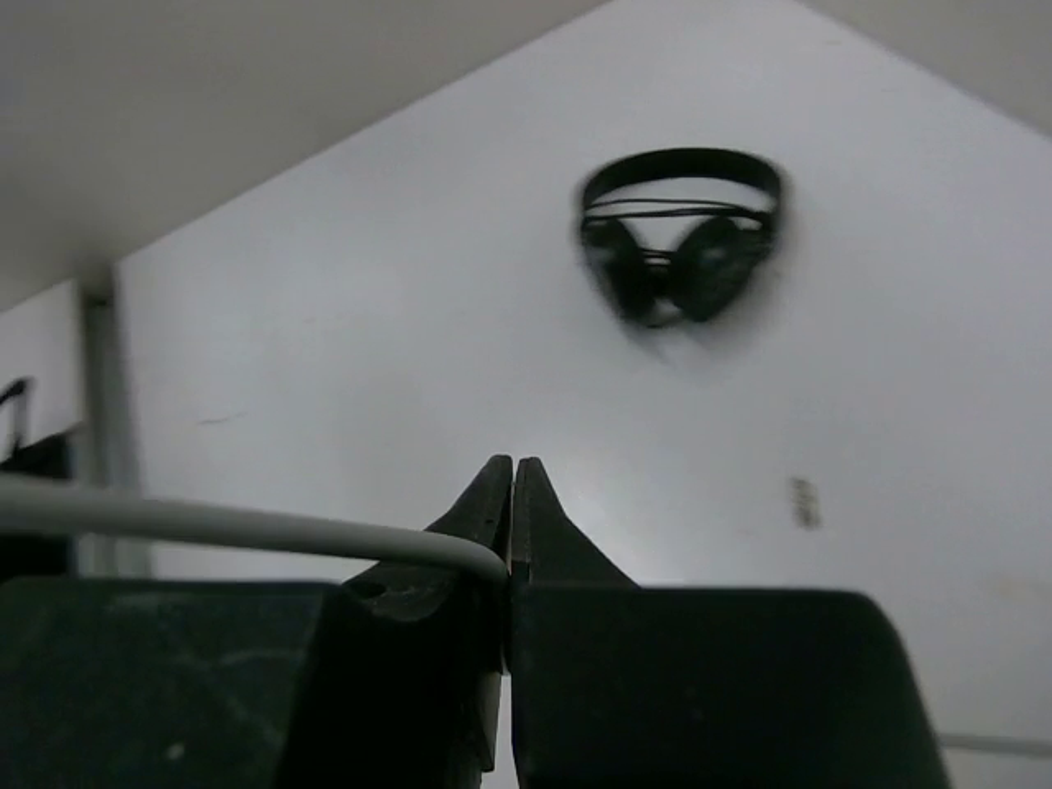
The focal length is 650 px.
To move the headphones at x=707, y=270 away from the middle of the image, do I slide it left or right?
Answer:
right
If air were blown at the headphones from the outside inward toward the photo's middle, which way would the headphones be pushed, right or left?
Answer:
left
